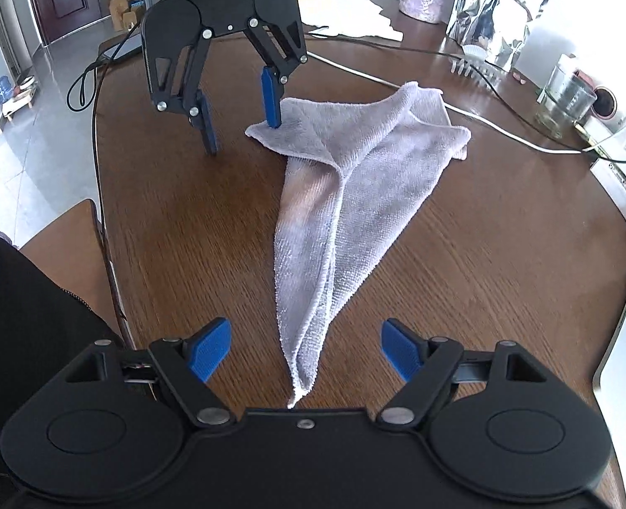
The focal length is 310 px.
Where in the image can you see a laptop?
[622,342]

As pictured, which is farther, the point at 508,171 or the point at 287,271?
the point at 508,171

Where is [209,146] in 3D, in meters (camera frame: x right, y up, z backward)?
(-0.086, 0.091, -0.241)

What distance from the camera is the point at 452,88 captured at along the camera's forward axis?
361 mm

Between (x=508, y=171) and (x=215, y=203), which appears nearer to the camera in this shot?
(x=215, y=203)

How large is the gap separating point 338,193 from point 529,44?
625mm

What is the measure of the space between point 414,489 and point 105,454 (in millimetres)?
54

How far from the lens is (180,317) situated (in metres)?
0.180

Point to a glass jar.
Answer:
[566, 99]

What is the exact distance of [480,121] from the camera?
325mm

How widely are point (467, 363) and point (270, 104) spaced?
0.798 feet

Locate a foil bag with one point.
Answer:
(492, 24)

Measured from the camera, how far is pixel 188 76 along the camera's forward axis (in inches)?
6.97

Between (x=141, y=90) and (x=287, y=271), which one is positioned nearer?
(x=287, y=271)

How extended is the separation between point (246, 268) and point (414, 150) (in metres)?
0.186

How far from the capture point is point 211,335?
0.111m

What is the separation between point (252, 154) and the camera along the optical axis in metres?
0.254

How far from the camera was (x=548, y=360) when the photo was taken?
0.179 meters

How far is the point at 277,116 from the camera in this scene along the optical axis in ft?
0.840

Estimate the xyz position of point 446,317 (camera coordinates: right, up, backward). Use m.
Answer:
(0.090, -0.042, -0.193)
